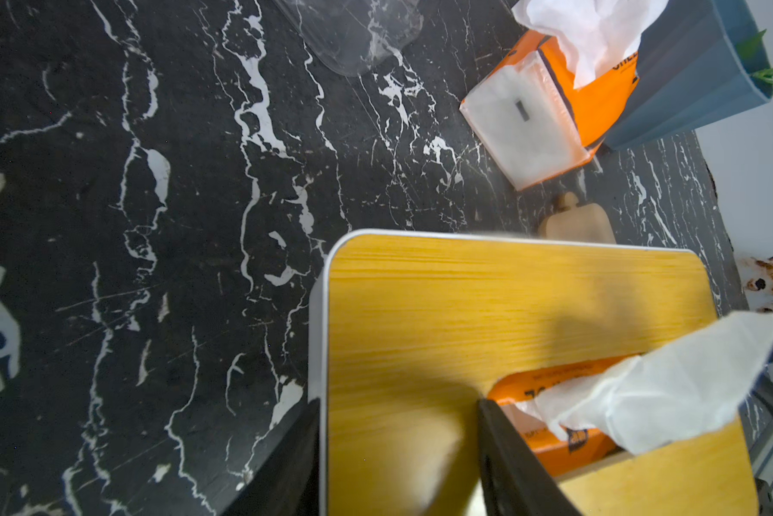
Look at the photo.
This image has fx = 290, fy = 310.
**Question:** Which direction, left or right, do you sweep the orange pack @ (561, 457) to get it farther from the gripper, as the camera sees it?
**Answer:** right

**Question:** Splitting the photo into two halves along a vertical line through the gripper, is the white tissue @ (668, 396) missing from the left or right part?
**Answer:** left

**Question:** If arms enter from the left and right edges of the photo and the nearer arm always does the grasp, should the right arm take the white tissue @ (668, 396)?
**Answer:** yes

